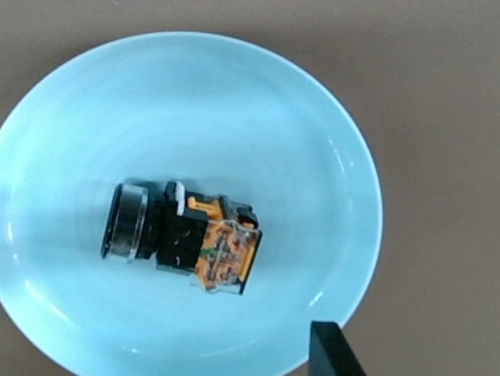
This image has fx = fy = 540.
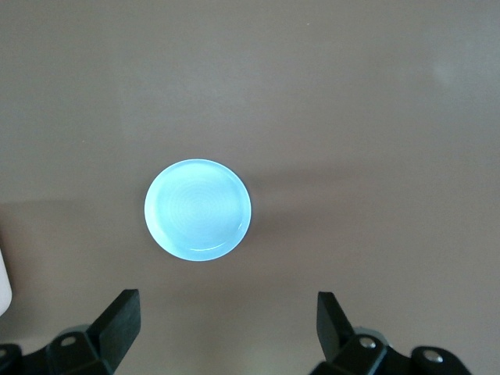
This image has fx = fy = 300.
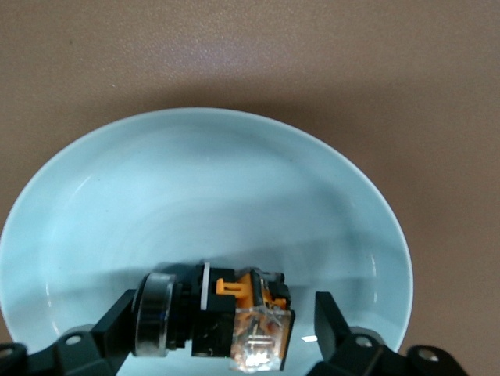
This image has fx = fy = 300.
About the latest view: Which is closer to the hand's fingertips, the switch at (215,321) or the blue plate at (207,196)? The switch
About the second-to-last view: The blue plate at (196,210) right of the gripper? No
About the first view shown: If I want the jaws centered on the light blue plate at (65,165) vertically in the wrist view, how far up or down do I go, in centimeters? 3.7 cm up
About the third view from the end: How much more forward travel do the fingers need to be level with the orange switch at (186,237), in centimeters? About 7.1 cm
